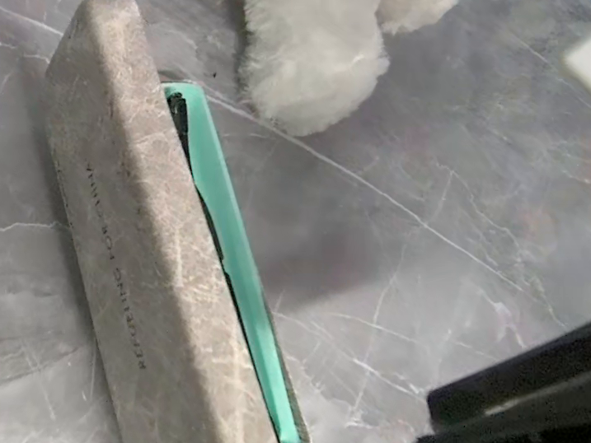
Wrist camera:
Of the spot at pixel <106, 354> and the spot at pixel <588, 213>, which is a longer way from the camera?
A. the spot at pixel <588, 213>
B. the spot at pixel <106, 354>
A
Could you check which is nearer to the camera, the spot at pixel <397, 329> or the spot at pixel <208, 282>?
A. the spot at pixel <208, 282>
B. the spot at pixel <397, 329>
A
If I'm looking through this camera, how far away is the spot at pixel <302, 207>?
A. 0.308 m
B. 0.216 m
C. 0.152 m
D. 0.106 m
A
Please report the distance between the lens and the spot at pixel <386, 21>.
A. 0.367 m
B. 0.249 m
A
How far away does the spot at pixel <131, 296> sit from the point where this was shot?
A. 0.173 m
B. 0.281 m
A
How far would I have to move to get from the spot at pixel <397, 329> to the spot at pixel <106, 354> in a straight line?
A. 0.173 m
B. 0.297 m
A
